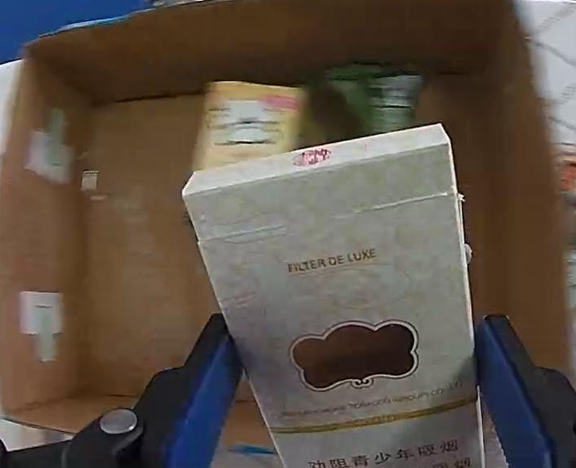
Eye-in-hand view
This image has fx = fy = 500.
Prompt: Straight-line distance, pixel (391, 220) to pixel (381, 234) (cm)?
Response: 0.3 cm

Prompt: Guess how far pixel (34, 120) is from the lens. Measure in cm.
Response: 31.9 cm

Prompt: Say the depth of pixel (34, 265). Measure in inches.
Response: 12.6 in

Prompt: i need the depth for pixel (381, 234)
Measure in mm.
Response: 96 mm

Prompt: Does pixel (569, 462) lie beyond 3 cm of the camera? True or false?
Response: True

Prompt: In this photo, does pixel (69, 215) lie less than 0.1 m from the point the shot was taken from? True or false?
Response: False

